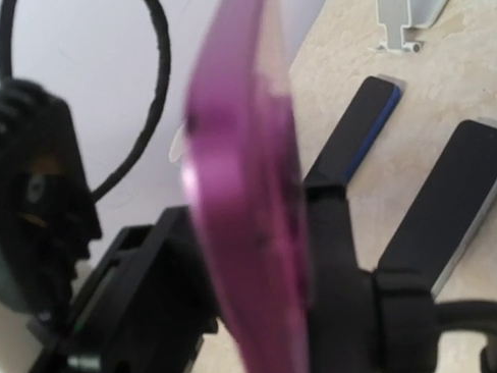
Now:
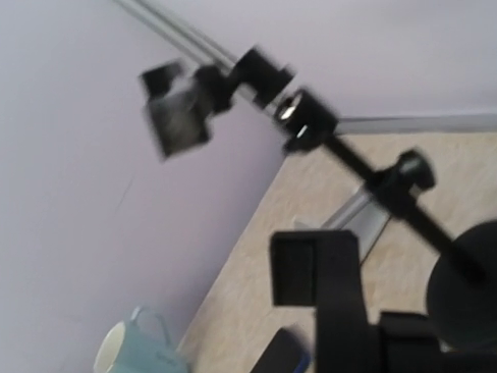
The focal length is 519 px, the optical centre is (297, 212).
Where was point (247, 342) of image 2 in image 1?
[329, 108]
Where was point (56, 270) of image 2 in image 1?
[126, 70]
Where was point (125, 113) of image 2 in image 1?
out of view
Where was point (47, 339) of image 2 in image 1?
[117, 143]
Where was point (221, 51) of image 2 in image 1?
out of view
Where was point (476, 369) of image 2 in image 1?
on the gripper
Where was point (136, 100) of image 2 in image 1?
out of view
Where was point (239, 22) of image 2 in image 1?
out of view
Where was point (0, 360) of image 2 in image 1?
hidden
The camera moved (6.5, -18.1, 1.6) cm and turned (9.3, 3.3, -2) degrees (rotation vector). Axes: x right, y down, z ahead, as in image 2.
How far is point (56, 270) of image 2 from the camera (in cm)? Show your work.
Match in image 1: (126, 70)
Lens distortion: too large to triangulate
Depth ≈ 71.0 cm
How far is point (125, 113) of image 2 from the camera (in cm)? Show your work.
Match in image 1: out of view, so can't triangulate
Depth ≈ 73.4 cm
